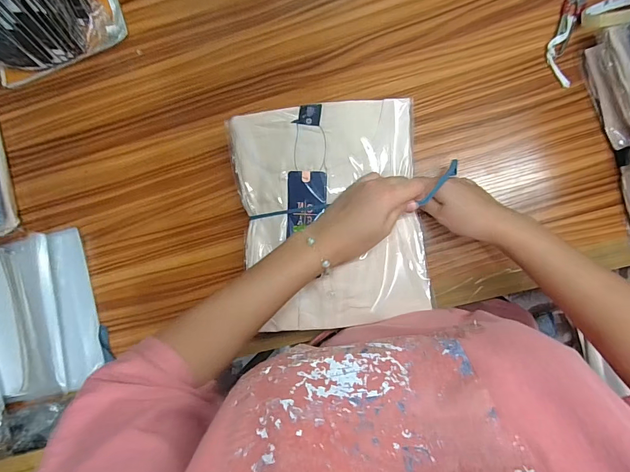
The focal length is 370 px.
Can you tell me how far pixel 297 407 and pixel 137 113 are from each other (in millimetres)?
512

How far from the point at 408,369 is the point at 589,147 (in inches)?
16.36

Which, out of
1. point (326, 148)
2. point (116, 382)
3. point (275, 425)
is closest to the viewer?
point (275, 425)

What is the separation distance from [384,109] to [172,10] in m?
0.36

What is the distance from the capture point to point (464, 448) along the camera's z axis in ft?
0.58

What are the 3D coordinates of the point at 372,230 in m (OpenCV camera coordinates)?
(0.058, -0.005, 0.361)

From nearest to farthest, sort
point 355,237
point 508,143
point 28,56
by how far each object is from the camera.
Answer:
point 355,237 → point 508,143 → point 28,56

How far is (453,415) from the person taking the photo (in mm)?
193

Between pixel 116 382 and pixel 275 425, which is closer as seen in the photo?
pixel 275 425

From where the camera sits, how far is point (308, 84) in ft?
1.72

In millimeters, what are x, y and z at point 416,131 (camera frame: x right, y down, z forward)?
(135, -137, 486)

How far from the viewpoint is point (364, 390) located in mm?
219

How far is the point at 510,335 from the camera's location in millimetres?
227

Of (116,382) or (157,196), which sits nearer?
(116,382)

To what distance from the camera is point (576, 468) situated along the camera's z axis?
0.510ft

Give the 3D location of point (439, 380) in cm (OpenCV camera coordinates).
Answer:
(7.4, 8.5, 21.3)

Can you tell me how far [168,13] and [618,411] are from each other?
26.35 inches

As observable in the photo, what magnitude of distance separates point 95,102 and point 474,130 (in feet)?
1.77

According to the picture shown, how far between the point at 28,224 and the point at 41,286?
0.339ft

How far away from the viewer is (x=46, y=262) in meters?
0.56

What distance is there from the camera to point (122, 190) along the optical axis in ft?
1.85

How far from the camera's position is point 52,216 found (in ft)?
1.90

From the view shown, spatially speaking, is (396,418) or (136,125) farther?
(136,125)
